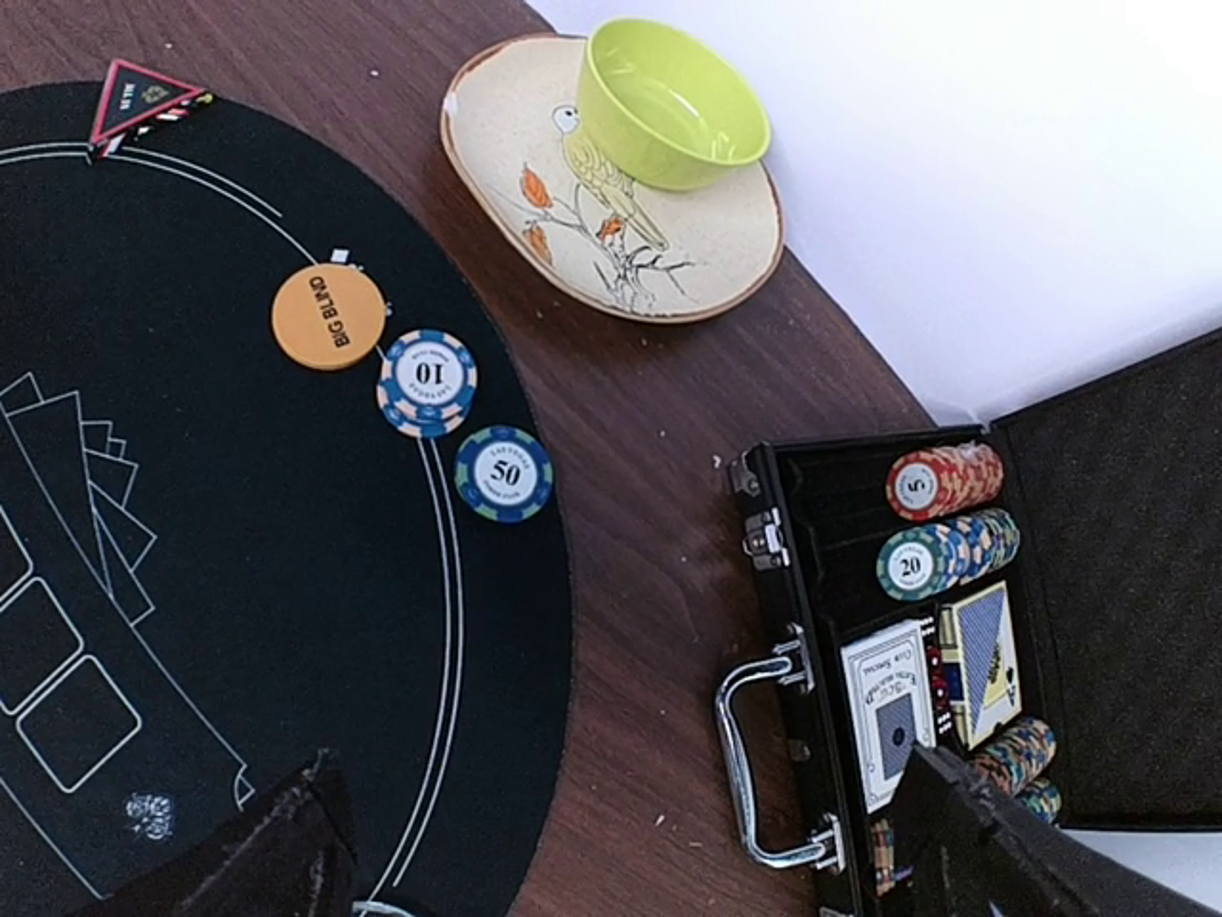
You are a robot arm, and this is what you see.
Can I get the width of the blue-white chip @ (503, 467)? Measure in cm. Around 4.1 cm across.
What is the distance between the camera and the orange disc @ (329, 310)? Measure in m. It's roughly 0.246 m from the lens.
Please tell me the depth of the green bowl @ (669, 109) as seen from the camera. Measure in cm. Estimated at 34.8 cm.
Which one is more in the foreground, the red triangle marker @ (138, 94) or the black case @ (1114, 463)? The red triangle marker is the nearer one.
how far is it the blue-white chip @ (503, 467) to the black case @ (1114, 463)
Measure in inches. About 13.9 in, straight-line.
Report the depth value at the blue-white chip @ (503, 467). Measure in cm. Roughly 26.0 cm.
